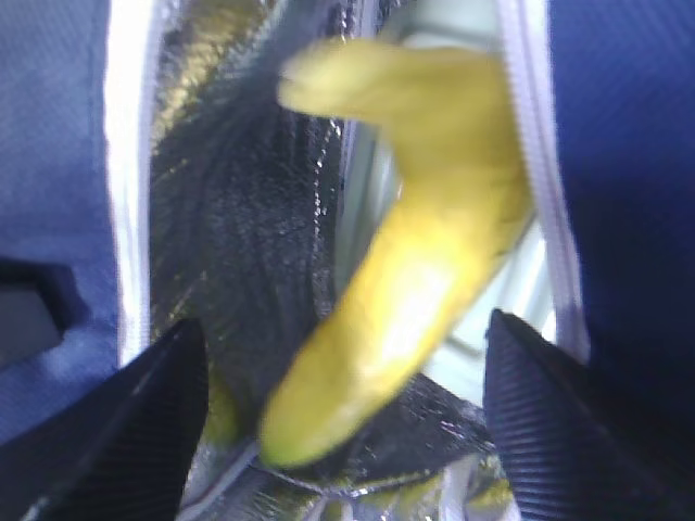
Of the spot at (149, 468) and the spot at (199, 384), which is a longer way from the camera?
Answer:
the spot at (199, 384)
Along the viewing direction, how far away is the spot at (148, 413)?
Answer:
approx. 0.088m
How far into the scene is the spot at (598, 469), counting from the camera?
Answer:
approx. 0.072m
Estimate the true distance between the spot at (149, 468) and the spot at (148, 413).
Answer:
approx. 0.009m
